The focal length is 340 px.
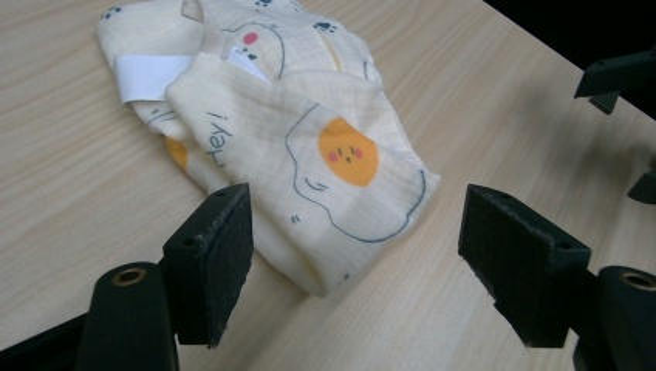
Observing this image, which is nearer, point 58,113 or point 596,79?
point 58,113

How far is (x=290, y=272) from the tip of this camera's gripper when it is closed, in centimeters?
6.0

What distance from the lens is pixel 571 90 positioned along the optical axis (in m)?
0.301

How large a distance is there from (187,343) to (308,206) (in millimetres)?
84

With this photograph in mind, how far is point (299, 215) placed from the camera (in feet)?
0.481

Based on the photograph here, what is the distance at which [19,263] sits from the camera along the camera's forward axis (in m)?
0.140

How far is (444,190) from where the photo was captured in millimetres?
213

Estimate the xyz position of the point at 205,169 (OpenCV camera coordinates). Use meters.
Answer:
(-0.062, -0.008, 0.168)

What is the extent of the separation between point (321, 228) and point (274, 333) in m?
0.052

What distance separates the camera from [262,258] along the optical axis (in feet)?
0.540

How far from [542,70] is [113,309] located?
36.3 cm

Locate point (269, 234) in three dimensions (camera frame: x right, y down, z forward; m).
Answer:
(-0.027, 0.022, 0.155)

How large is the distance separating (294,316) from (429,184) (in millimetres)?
94

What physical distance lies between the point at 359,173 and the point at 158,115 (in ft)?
0.344

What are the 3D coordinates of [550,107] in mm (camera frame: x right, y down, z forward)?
(187, -66, 281)

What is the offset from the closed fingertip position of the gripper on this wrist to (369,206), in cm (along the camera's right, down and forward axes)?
(1.0, 0.3, 5.1)

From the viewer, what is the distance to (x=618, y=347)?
54 millimetres

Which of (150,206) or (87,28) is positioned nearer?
(150,206)

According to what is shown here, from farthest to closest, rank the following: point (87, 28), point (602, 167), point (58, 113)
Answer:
point (602, 167) → point (87, 28) → point (58, 113)

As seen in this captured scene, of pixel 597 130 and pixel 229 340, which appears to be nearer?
pixel 229 340

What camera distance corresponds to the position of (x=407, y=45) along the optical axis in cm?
27.4

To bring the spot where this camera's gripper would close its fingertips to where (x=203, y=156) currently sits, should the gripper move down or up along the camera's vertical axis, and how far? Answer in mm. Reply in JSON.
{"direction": "up", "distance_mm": 22}

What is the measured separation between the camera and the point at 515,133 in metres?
0.255

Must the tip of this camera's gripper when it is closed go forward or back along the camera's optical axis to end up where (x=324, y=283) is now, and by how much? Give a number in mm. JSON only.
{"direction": "forward", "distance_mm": 33}

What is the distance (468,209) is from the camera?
0.100m

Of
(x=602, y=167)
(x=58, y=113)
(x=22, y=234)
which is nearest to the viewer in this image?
(x=22, y=234)

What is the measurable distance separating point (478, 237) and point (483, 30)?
0.290 m
